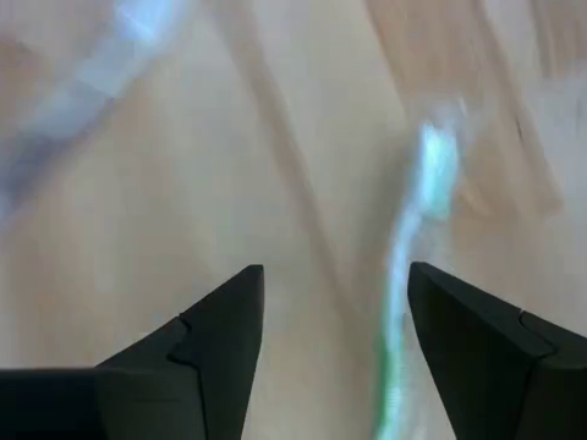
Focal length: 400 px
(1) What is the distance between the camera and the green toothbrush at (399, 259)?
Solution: 14.1 centimeters
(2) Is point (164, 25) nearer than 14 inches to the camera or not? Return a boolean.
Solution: true
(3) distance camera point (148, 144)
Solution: 15.0 centimeters
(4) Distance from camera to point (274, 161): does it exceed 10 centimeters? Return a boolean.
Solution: true
